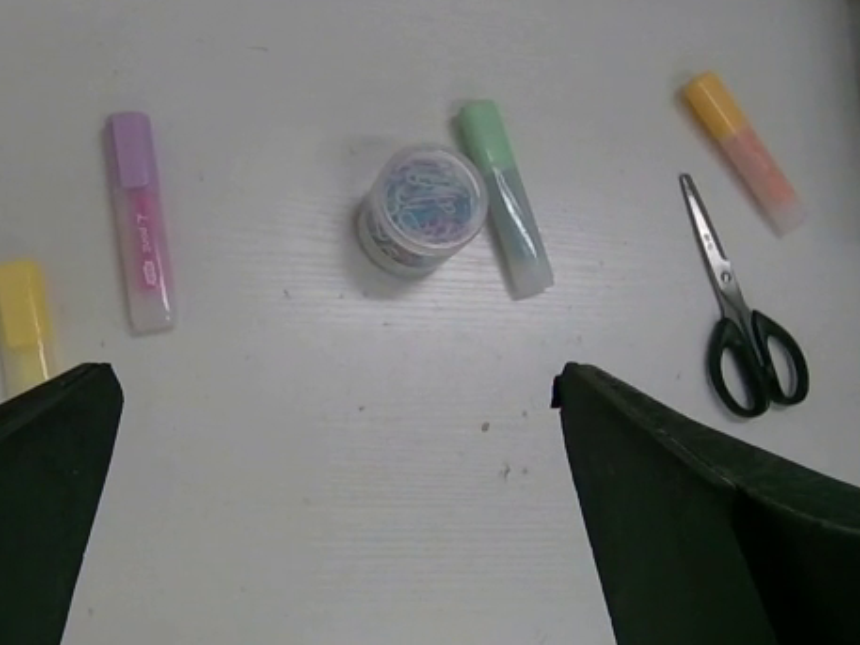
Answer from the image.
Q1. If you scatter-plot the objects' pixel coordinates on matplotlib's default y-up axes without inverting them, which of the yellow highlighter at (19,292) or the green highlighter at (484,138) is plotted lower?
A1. the green highlighter

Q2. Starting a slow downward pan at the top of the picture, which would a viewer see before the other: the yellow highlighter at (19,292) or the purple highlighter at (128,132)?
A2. the purple highlighter

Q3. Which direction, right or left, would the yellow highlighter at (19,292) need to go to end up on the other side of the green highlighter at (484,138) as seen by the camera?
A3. right

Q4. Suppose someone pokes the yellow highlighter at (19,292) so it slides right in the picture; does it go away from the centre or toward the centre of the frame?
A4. toward the centre

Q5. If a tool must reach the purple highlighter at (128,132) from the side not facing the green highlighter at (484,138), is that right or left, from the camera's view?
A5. left

